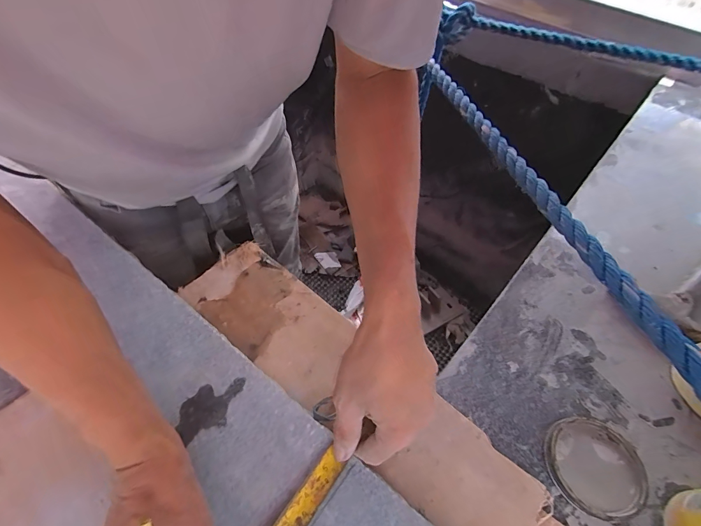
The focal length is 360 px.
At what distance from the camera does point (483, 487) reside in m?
0.328

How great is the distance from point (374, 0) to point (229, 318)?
0.347m

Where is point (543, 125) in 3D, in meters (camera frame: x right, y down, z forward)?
(0.601, -0.429, 1.135)

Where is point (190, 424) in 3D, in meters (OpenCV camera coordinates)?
(-0.151, 0.152, 0.329)

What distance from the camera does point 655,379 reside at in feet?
1.386

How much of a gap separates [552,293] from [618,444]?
0.187m

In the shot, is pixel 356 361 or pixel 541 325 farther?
pixel 541 325

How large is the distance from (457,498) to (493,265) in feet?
4.663

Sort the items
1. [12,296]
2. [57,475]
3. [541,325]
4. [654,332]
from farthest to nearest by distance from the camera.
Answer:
[541,325], [57,475], [654,332], [12,296]

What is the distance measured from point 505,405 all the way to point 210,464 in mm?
307

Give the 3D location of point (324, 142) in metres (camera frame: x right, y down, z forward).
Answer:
(-0.148, -0.665, 1.975)

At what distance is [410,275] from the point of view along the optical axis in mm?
283

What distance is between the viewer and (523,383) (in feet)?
1.343

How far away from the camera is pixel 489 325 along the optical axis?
454 millimetres

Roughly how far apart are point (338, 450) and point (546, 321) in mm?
312

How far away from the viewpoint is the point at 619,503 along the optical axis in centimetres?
33.5

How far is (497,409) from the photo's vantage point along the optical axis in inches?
15.35

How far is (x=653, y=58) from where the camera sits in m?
0.715

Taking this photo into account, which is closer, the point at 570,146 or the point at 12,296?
the point at 12,296

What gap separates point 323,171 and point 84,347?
1.996 m

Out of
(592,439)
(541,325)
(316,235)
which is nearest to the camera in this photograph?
(592,439)

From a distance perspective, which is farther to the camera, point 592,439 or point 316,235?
point 316,235

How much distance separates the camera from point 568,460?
36.1cm
